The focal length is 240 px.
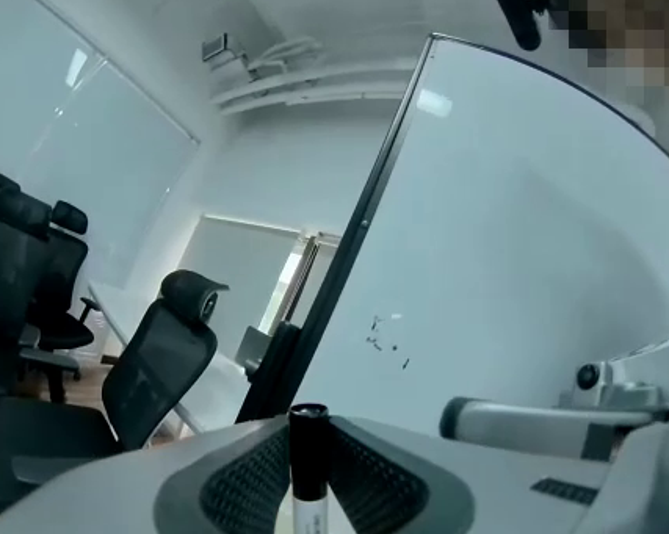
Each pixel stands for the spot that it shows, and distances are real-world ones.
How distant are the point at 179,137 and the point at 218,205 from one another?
762mm

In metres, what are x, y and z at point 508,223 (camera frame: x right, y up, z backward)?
(0.172, 0.047, -0.213)

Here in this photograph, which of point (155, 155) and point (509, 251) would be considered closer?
point (509, 251)

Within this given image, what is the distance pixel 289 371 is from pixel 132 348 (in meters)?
0.91

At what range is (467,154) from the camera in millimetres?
244

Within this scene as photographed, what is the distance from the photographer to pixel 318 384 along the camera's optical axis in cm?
18.7

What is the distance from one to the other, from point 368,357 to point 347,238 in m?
0.11

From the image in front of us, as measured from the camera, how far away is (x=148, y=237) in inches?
69.78

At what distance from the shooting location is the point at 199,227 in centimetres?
206.6

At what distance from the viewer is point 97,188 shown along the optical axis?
1.31 meters

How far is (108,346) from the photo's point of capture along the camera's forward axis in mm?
1524

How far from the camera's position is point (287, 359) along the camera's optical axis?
0.636 feet

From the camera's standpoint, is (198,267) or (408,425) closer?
(408,425)

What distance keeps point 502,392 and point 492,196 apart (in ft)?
0.61

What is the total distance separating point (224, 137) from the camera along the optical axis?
219.2cm

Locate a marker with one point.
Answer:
(307, 526)

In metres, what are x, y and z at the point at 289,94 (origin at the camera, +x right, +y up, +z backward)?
(-0.334, 1.432, -1.737)

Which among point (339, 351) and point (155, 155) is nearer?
point (339, 351)
